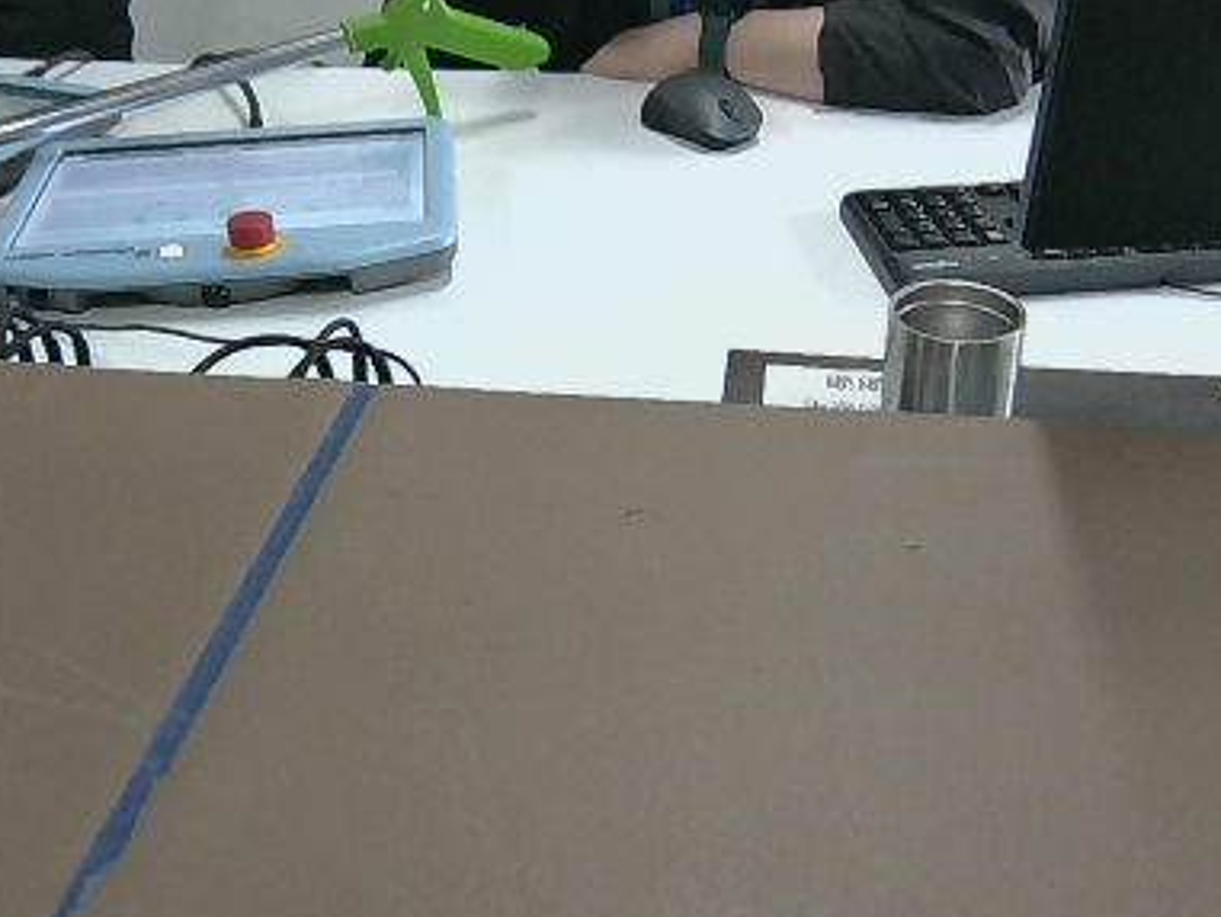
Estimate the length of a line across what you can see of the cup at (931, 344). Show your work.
Real span: about 5.4 cm
Edge pixels: (885, 340), (1016, 353)
Span in pixels = sqrt((1016 - 885)^2 + (353 - 340)^2) = 132 px
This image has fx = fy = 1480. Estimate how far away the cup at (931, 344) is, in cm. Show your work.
Distance = focal length * real span / span in pixels = 1480 * 5.4 / 132 = 60.5 cm
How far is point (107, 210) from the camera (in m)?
0.978
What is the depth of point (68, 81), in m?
1.228
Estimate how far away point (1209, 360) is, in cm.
82.7
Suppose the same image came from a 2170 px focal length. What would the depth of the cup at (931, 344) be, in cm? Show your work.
Distance = focal length * real span / span in pixels = 2170 * 5.4 / 132 = 88.8 cm
